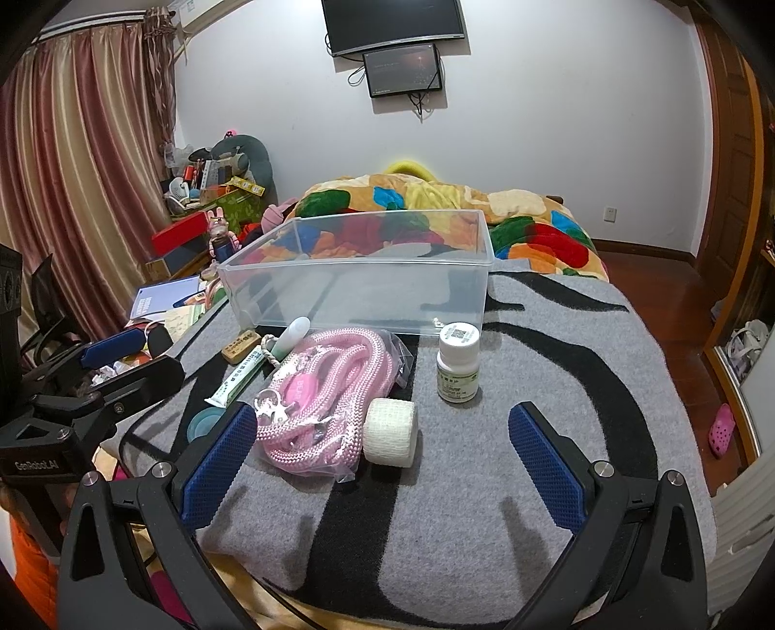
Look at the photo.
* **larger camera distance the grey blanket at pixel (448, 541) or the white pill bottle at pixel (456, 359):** the white pill bottle
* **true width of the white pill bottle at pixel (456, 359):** 0.026 m
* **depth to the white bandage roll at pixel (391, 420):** 0.145 m
